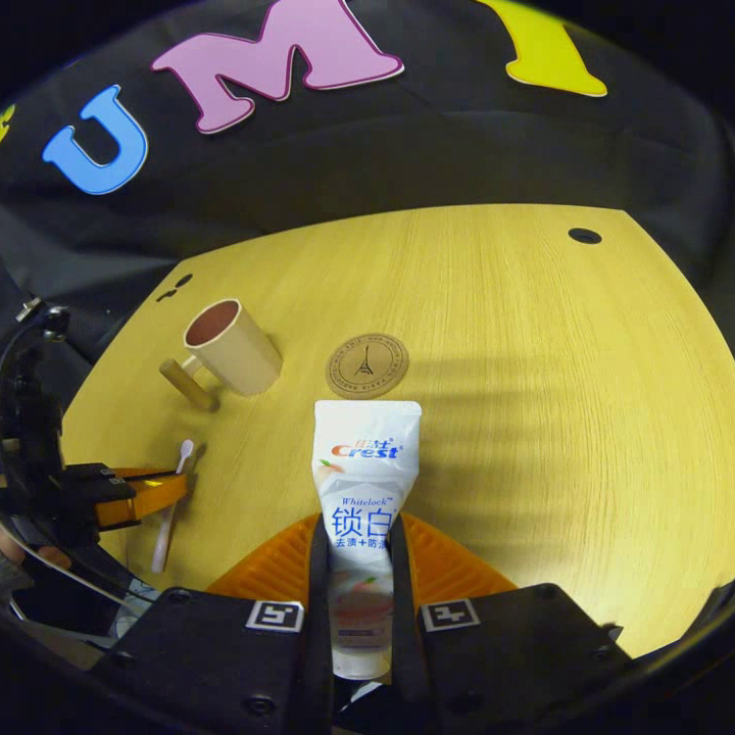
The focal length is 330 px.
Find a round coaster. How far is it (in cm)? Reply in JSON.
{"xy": [370, 360], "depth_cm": 34.4}
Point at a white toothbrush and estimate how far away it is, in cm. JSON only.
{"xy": [188, 445], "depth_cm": 32.9}
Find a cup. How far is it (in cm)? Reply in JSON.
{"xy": [229, 348], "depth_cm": 31.6}
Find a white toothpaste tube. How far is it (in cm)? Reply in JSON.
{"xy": [365, 430], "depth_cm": 13.7}
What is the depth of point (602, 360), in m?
0.250
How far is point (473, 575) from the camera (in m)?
0.084
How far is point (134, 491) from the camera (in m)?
0.226
